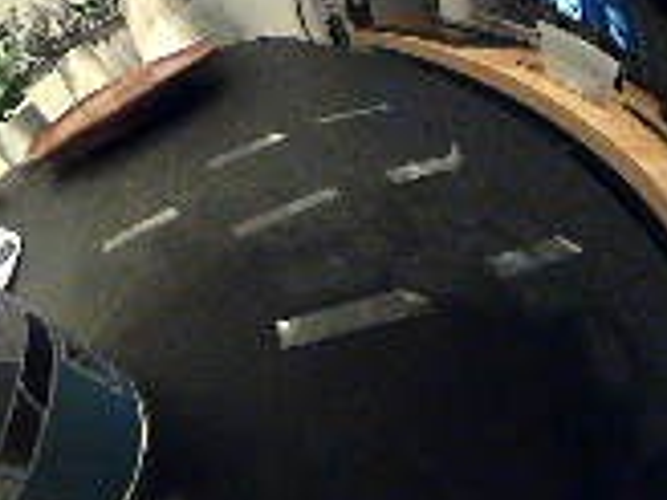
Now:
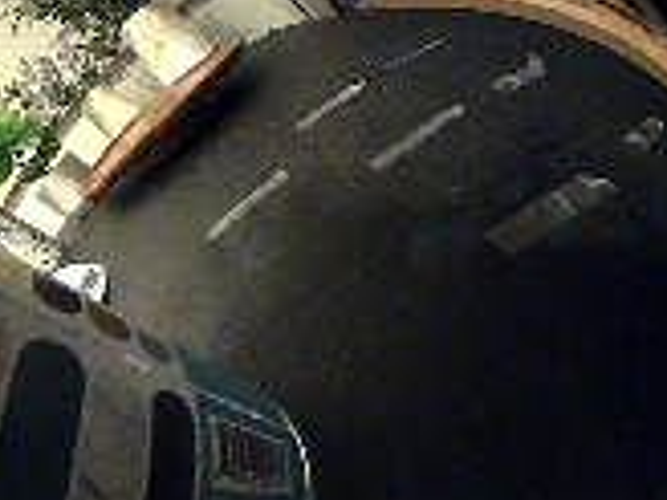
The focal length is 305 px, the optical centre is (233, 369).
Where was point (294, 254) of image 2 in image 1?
[158, 283]
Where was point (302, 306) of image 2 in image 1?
[147, 331]
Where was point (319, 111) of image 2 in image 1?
[241, 145]
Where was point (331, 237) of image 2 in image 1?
[187, 278]
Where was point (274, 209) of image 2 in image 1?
[162, 235]
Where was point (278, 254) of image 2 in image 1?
[148, 279]
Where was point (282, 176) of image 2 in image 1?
[181, 204]
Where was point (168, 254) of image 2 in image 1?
[76, 245]
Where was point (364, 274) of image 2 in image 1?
[194, 317]
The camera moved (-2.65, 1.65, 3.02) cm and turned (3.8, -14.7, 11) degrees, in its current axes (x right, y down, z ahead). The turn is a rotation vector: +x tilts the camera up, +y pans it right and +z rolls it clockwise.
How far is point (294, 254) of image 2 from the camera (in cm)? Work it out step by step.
Match in image 1: (158, 283)
Lens distortion: small
Without the rotation = (158, 283) rotated by (-3.8, 14.7, -11) degrees = (225, 315)
Disparity in x = 225 - 294 = -69 px
Pixels from centre = 225 - 233 = -8 px
Depth = (focal length * move right - pixels from centre * move ahead) / disparity = (305 * (-2.65) - (-8) * 3.02) / (-69) = (-808.25 - (-24.16)) / (-69) = -784.09 / (-69) = 11.4 cm
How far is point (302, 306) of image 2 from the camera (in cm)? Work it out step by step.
Match in image 1: (147, 331)
Lens distortion: small
Without the rotation = (147, 331) rotated by (-3.8, 14.7, -11) degrees = (224, 361)
Disparity in x = 224 - 302 = -78 px
Pixels from centre = 224 - 233 = -9 px
Depth = (focal length * move right - pixels from centre * move ahead) / disparity = (305 * (-2.65) - (-9) * 3.02) / (-78) = (-808.25 - (-27.18)) / (-78) = -781.07 / (-78) = 10.0 cm
